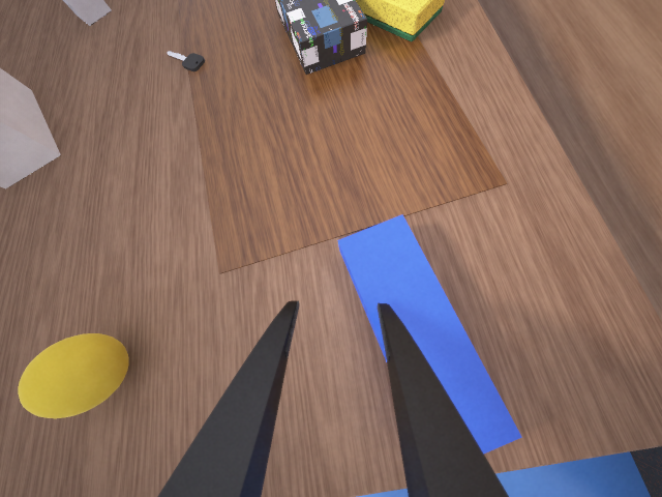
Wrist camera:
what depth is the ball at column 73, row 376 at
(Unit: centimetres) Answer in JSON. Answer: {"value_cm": 15.8}
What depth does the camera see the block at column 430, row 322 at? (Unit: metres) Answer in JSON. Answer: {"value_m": 0.166}
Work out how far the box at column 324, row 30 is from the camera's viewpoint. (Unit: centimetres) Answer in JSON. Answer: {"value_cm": 24.8}
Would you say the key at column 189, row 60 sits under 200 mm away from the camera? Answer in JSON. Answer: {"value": false}
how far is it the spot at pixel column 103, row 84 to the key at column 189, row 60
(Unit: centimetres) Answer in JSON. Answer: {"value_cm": 12.3}
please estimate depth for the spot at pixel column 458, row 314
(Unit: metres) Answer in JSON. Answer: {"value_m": 0.193}
